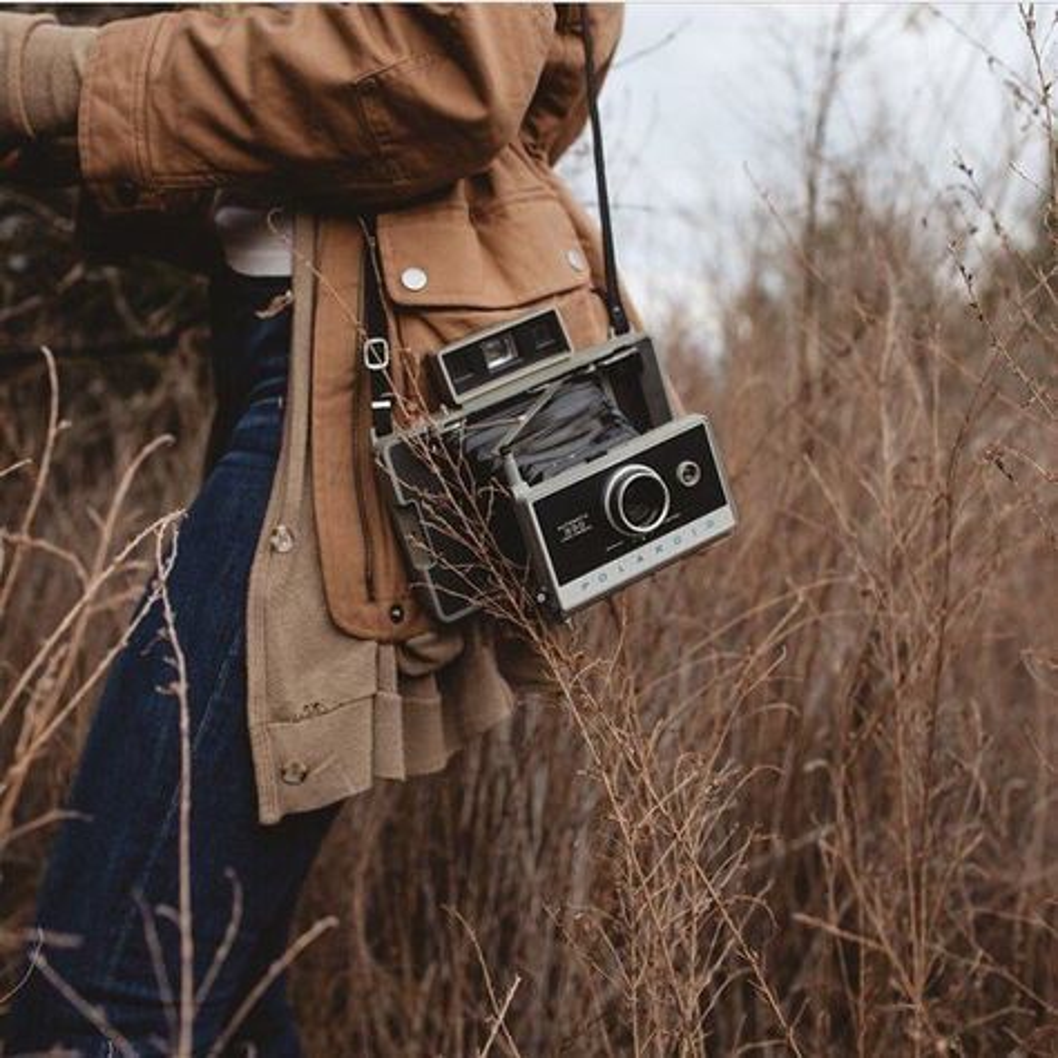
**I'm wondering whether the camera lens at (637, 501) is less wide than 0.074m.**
Yes.

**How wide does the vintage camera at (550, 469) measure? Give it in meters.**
Approx. 0.18m.

